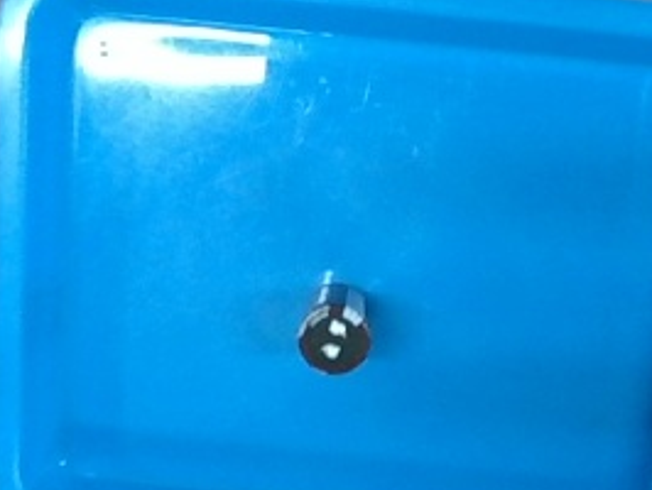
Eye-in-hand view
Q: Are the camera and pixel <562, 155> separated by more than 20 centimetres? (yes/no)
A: yes
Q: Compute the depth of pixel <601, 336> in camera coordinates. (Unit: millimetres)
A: Somewhere near 434 millimetres.
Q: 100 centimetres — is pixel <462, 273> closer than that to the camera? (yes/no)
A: yes
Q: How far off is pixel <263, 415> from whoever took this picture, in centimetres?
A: Close to 44.6 centimetres.
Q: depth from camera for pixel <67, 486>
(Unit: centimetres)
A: Looks like 44.3 centimetres.
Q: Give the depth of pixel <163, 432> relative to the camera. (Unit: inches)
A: Around 17.7 inches.
